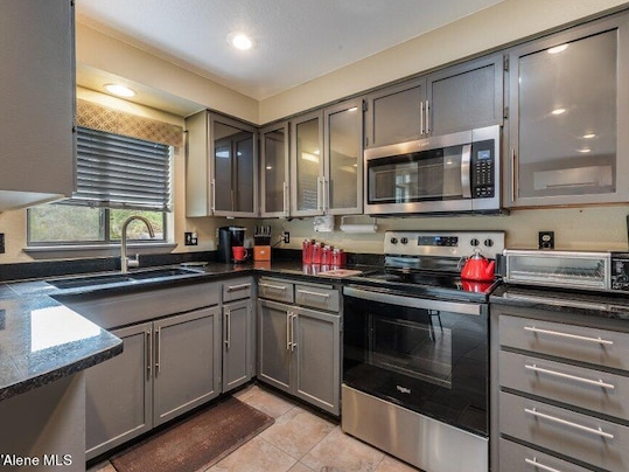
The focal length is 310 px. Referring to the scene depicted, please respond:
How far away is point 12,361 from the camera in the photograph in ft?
2.34

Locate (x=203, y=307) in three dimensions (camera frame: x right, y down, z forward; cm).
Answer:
(-75, 49, 212)

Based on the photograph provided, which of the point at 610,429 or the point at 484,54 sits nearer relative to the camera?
the point at 610,429

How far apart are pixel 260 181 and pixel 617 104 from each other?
245 cm

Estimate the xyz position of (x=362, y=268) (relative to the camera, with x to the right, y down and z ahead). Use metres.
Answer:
(0.38, 0.25, 2.44)

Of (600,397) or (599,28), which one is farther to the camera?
(599,28)

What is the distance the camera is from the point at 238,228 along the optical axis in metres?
2.86

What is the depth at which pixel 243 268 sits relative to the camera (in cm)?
247

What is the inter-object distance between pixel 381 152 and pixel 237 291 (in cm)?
145

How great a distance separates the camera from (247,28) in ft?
6.42

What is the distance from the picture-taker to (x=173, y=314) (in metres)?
1.95

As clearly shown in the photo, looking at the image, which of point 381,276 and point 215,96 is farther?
point 215,96

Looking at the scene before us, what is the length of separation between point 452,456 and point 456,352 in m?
0.52

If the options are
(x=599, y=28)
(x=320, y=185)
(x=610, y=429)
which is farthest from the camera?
(x=320, y=185)

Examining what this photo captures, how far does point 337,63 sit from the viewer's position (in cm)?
238

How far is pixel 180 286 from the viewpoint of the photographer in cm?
199

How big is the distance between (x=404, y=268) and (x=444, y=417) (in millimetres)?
973

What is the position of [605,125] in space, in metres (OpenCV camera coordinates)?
(1.37, -0.52, 1.42)

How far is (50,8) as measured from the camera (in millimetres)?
963

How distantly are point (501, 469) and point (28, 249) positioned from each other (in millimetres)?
2851

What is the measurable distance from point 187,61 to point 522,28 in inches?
86.0

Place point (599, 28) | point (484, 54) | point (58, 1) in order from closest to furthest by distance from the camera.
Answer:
point (58, 1)
point (599, 28)
point (484, 54)

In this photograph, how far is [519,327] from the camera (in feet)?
4.45
